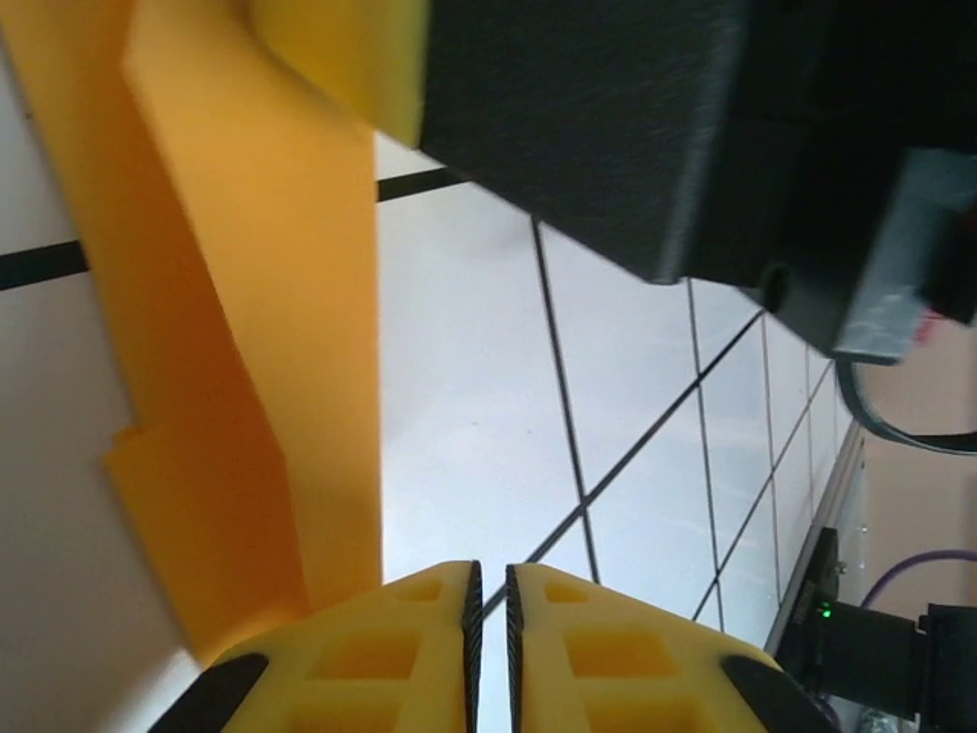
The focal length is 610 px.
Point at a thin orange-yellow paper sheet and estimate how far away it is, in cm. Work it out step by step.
Pixel: (225, 214)
Endpoints: (112, 328), (374, 263)
Span in the image = sqrt((374 - 112)**2 + (328 - 263)**2) = 270 px
Real span ~ 4.1 cm
Depth = focal length * real span / span in the image = 610 * 4.1 / 270 = 9.3 cm
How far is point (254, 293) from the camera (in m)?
0.091
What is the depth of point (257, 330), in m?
0.092
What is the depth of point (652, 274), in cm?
7.1
